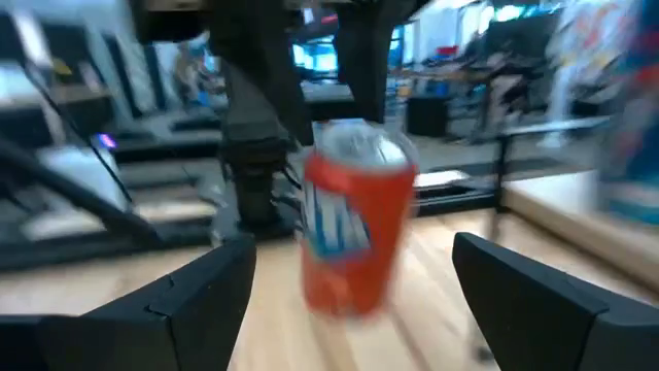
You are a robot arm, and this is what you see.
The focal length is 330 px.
find the forward offset of the red canned beverage at pixel (360, 166) from the fingertips along the tool axis -> Around 5.5 centimeters
pointing line of jaws within 2.5 centimeters of the red canned beverage at pixel (360, 166)
(yes/no) -> Yes
